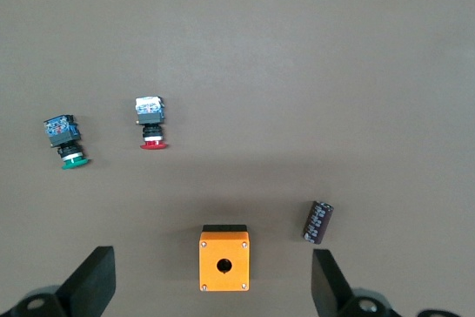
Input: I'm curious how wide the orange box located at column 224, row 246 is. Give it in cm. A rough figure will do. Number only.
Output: 7
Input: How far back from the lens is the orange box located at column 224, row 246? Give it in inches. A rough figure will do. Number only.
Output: 19
